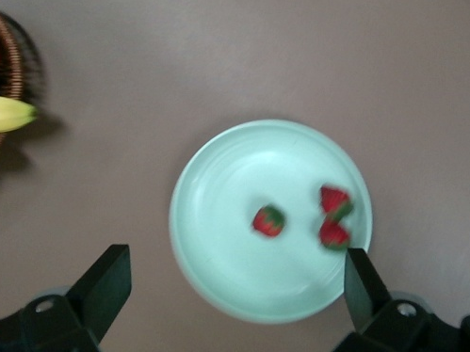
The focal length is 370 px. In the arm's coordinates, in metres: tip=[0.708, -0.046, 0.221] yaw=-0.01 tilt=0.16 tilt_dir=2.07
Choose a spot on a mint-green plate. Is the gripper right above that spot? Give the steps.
Mint-green plate: at (256, 277)
Where the gripper would land: (268, 200)
Offset right in the image: about -0.014 m
Offset up in the image: about -0.080 m
Image right, in the arm's axes = (cos(yaw), sin(yaw)) = (cos(-0.01), sin(-0.01)) = (1.000, -0.010)
Image up, in the arm's axes = (-sin(yaw), cos(yaw)) = (0.010, 1.000)
Move = offset right * image right + offset up * image up = -0.014 * (1.000, -0.010) + (-0.080) * (0.010, 1.000) = (-0.015, -0.080) m
Goal = tip + move = (0.708, -0.046) + (-0.015, -0.080) = (0.693, -0.126) m
Length of the move = sqrt((-0.015)^2 + (-0.080)^2) = 0.081 m
Lined up (within 0.02 m)? 0.081 >= 0.02, so no
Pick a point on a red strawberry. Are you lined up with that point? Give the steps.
Red strawberry: at (269, 219)
Where the gripper would land: (268, 200)
Offset right in the image: about 0.002 m
Offset up in the image: about -0.016 m
Image right, in the arm's axes = (cos(yaw), sin(yaw)) = (cos(-0.01), sin(-0.01)) = (1.000, -0.010)
Image up, in the arm's axes = (-sin(yaw), cos(yaw)) = (0.010, 1.000)
Move = offset right * image right + offset up * image up = 0.002 * (1.000, -0.010) + (-0.016) * (0.010, 1.000) = (0.002, -0.016) m
Goal = tip + move = (0.708, -0.046) + (0.002, -0.016) = (0.710, -0.062) m
Length of the move = sqrt(0.002^2 + (-0.016)^2) = 0.016 m
Lined up (within 0.02 m)? 0.016 < 0.02, so yes
